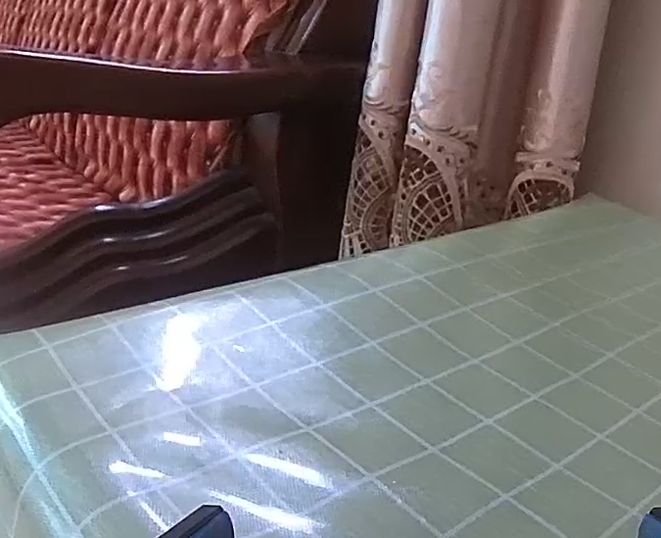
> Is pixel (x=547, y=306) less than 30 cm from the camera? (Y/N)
N
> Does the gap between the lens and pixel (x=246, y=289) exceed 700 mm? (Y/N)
N
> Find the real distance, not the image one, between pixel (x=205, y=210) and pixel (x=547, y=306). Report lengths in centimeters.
Best guess: 43.6 cm.
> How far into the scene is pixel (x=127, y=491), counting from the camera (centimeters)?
The depth is 23.2 cm.
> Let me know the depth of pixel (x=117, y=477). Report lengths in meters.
Roughly 0.238 m.
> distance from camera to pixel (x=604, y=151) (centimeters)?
Its depth is about 65.8 cm.
